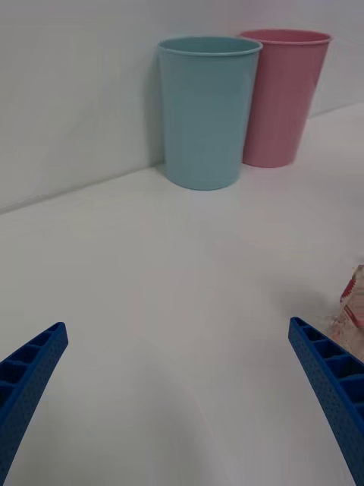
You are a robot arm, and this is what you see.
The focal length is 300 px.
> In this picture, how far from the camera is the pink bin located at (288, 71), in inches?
19.7 inches
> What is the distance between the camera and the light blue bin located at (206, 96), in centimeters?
44.8 centimeters
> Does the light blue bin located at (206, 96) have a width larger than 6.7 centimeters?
yep
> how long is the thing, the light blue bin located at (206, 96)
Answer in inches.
10.5 inches
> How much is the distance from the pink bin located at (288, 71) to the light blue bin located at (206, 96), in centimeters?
16.7 centimeters
